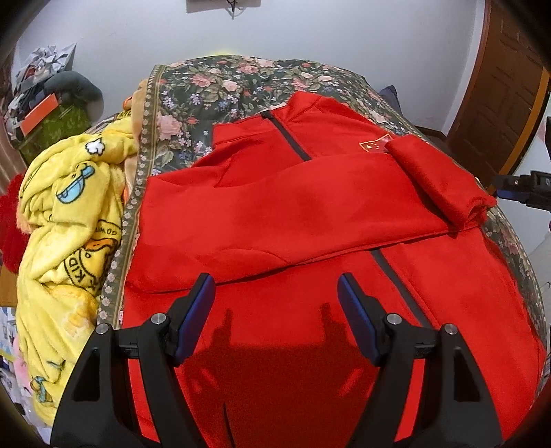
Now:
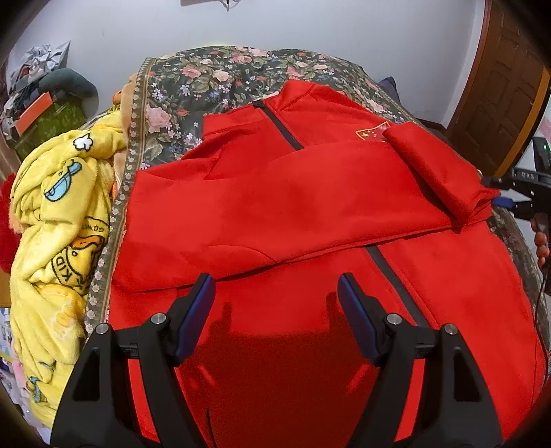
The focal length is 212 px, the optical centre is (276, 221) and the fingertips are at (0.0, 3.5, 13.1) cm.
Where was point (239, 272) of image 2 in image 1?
[253, 273]
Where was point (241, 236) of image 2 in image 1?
[254, 241]
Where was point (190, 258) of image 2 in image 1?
[205, 261]
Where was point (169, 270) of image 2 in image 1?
[183, 272]
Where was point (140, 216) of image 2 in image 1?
[153, 221]
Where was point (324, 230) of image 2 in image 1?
[331, 235]
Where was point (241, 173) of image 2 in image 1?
[251, 182]
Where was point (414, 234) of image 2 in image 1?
[414, 239]
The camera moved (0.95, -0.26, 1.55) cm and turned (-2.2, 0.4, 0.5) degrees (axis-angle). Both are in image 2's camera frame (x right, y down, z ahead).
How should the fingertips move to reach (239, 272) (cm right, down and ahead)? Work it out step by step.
Same point in image 1: (253, 273)
Lens distortion: small
Without the rotation = (253, 273) rotated by (2.2, -0.4, -0.5) degrees = (252, 265)
Parallax in x = 252 - 239 = 13 px
Pixels from centre = 252 - 276 = -24 px
Depth = (focal length × move right - pixels from centre × move ahead) / parallax = (212 × 0.95 - (-24) × 1.55) / 13 = (201.4 - (-37.2)) / 13 = 238.6 / 13 = 18.4 cm
Right of the camera = (x - centre x) × depth / focal length = (239 - 276) × 18.4 / 212 = -3.2 cm
Down from the camera = (y - centre y) × depth / focal length = (272 - 221) × 18.4 / 212 = 4.4 cm
Offset = (right, down, depth) - fingertips = (-3.2, 4.4, 18.4) - (0.0, 3.5, 13.1) = (-3.2, 0.9, 5.3) cm
If I closed now, would that point be between the fingertips? no
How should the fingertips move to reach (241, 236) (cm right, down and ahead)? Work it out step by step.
Same point in image 1: (254, 241)
Lens distortion: small
Without the rotation = (254, 241) rotated by (2.2, -0.4, -0.5) degrees = (253, 233)
Parallax in x = 253 - 241 = 12 px
Pixels from centre = 253 - 276 = -23 px
Depth = (focal length × move right - pixels from centre × move ahead) / parallax = (212 × 0.95 - (-23) × 1.55) / 12 = (201.4 - (-35.65)) / 12 = 237.05 / 12 = 19.8 cm
Right of the camera = (x - centre x) × depth / focal length = (241 - 276) × 19.8 / 212 = -3.3 cm
Down from the camera = (y - centre y) × depth / focal length = (236 - 221) × 19.8 / 212 = 1.4 cm
Offset = (right, down, depth) - fingertips = (-3.3, 1.4, 19.8) - (0.0, 3.5, 13.1) = (-3.3, -2.1, 6.7) cm
If I closed now, would that point be between the fingertips? no
